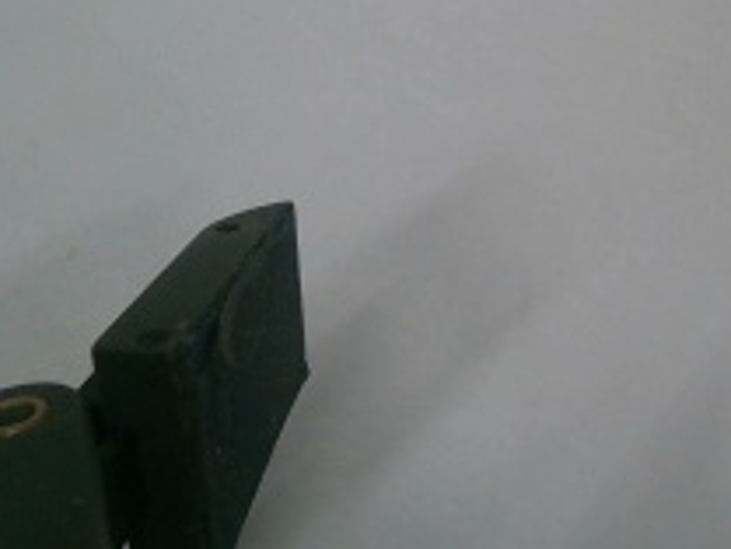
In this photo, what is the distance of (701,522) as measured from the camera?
5.72 inches

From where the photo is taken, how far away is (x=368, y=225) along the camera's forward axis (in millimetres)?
153

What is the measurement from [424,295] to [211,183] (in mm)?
46

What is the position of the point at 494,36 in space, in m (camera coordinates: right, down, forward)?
(0.031, -0.058, 0.179)

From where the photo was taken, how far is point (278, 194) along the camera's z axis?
15.1cm

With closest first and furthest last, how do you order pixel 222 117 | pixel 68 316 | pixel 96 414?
pixel 96 414, pixel 68 316, pixel 222 117

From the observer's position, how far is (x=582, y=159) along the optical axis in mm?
172

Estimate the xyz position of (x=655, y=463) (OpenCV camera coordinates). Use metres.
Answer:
(0.058, 0.038, 0.148)

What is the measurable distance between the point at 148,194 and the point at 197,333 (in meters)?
0.082

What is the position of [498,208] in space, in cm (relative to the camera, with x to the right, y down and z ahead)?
(2.9, -1.4, 16.2)

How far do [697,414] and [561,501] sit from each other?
38mm

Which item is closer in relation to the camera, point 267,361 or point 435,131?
point 267,361

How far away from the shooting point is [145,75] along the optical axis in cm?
15.4

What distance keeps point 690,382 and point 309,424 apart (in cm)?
8.2

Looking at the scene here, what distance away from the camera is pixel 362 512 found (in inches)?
5.23

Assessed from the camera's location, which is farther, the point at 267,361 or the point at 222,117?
the point at 222,117

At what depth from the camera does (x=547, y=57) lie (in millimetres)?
181

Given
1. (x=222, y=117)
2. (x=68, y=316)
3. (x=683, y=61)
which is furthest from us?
(x=683, y=61)

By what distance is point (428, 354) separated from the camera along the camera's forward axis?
146mm

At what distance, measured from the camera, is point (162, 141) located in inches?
5.91

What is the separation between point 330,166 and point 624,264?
0.222 ft

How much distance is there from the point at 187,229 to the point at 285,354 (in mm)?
58

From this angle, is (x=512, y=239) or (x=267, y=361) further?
(x=512, y=239)
